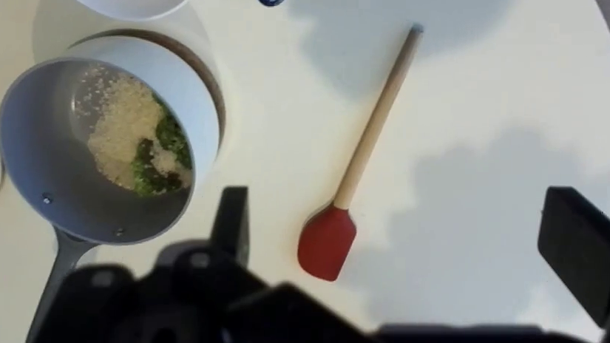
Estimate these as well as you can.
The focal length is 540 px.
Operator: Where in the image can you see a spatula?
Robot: 363,153
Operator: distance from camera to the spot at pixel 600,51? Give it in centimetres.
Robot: 52.7
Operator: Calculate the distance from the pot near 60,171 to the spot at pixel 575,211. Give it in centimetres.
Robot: 55.9
